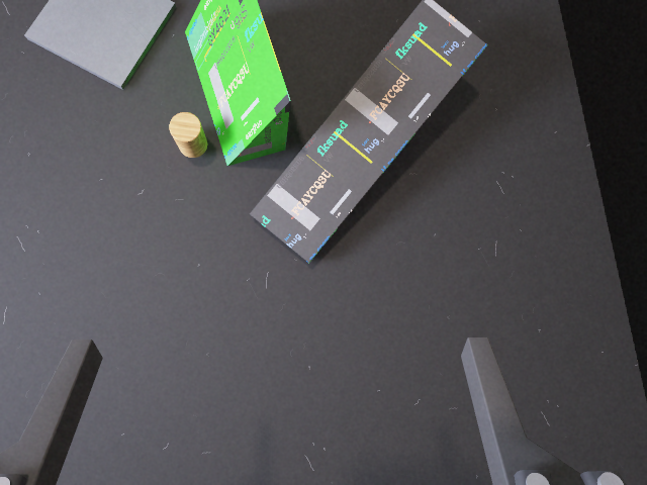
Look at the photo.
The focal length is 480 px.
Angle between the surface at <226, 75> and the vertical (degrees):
28°
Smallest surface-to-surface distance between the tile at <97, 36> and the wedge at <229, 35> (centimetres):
1.6 cm
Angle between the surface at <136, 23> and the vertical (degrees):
90°
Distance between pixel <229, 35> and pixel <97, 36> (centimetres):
11.0 cm
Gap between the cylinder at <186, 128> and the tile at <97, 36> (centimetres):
5.4 cm
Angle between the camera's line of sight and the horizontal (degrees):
80°
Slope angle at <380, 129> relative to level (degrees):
13°
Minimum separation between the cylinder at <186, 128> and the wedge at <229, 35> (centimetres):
0.9 cm
